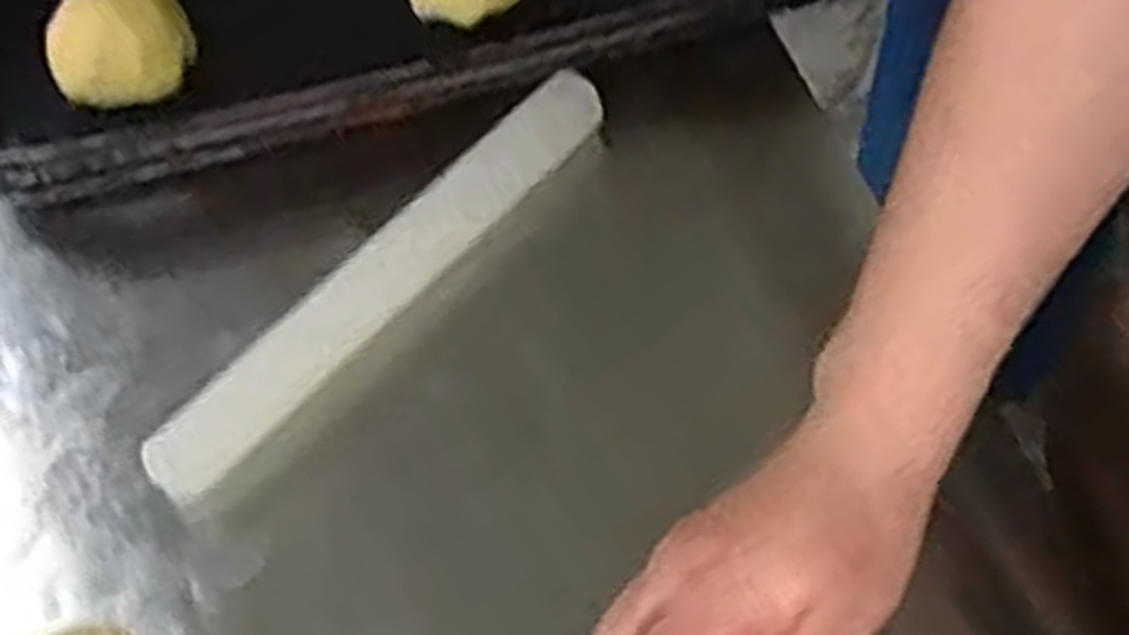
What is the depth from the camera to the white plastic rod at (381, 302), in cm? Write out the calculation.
Edges: (165, 498), (600, 98)
Actual size across the line of sight ≈ 22.0 cm
Size in the image = sqrt((600 - 165)^2 + (498 - 98)^2) = 591 px
Focal length ≈ 1270 px
Distance from the camera = focal length * actual size / size in the image = 1270 * 22.0 / 591 = 47.3 cm
